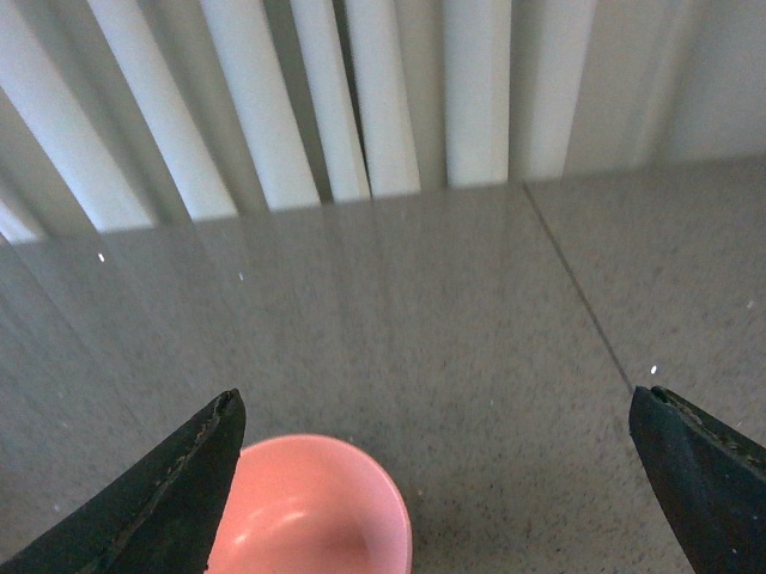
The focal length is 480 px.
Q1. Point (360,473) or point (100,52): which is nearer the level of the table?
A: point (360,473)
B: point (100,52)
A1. A

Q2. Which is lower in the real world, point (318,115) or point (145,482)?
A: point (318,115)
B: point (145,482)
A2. A

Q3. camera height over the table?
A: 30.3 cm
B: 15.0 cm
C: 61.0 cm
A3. A

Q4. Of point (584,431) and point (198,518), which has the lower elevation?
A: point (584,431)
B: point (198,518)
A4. A

